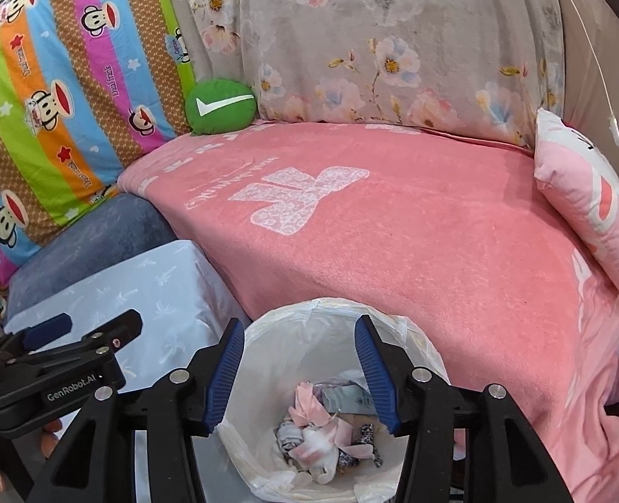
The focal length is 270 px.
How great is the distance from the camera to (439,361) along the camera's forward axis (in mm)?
246

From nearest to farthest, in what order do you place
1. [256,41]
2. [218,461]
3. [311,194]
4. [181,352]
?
1. [218,461]
2. [181,352]
3. [311,194]
4. [256,41]

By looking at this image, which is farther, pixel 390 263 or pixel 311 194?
pixel 311 194

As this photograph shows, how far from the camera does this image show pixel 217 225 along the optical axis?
0.495 meters

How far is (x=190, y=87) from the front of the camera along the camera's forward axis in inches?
41.77

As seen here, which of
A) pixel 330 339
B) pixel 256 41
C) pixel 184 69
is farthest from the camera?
pixel 184 69

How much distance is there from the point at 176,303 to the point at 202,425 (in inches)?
15.27

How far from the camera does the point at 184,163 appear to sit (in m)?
0.834

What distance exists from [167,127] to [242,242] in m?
0.996

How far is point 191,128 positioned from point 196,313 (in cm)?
114.4

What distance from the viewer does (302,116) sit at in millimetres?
1066

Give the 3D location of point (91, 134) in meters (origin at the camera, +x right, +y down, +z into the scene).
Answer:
(-0.870, -0.482, 0.734)

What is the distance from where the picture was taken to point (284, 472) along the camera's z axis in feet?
0.633

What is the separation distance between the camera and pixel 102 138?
78.6cm

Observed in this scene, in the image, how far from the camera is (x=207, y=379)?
76 millimetres

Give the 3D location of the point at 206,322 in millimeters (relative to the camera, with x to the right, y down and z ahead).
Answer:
(-156, 106, 376)

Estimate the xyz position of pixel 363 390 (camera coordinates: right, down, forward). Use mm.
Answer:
(96, 241, 417)

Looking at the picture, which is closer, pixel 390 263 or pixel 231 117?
pixel 390 263

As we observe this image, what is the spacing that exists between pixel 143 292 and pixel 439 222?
53.2cm

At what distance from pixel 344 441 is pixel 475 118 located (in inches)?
33.91

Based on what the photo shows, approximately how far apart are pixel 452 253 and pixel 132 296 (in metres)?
0.547

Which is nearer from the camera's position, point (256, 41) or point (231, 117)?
point (256, 41)

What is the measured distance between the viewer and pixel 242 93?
1.096 metres
